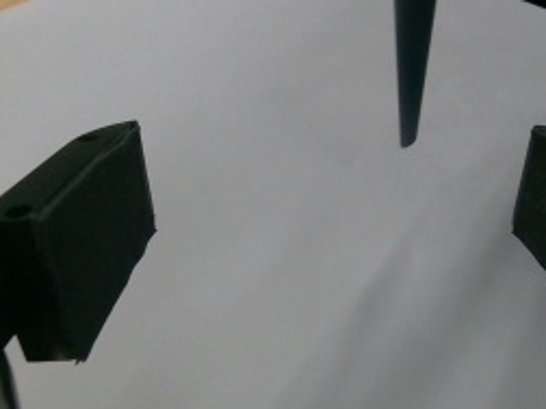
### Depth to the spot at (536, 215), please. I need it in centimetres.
9.5

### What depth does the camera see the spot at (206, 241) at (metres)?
0.232

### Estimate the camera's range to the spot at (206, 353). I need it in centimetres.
19.7

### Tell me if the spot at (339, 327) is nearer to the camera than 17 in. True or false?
true

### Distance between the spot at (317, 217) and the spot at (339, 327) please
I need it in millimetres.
60

